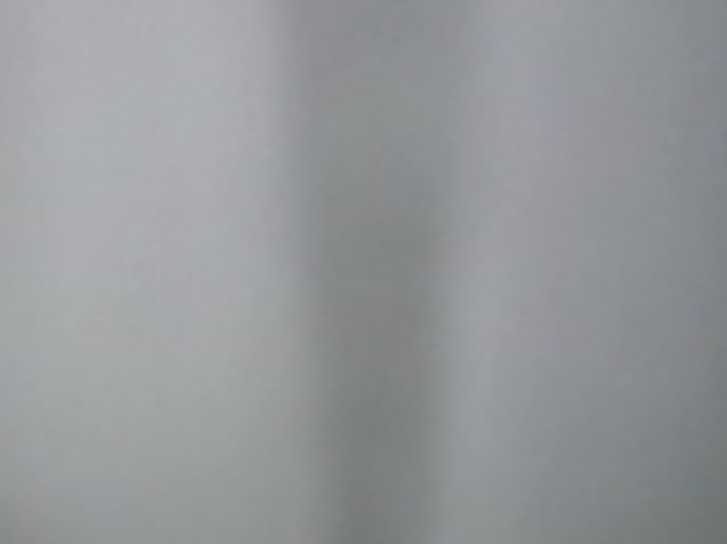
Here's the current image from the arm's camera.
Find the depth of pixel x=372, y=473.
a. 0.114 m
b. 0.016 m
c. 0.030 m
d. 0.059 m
d
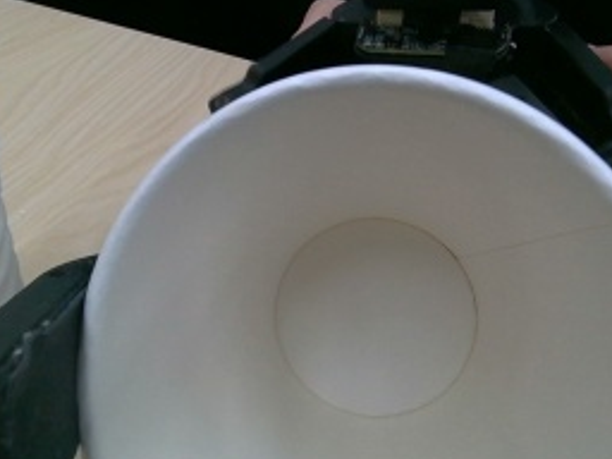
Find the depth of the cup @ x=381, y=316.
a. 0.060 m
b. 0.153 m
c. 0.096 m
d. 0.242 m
c
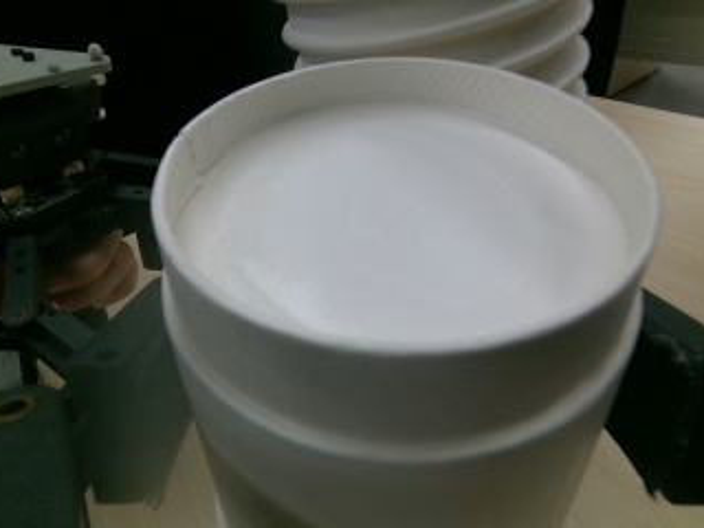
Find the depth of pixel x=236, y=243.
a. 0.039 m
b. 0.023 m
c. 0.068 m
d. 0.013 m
c
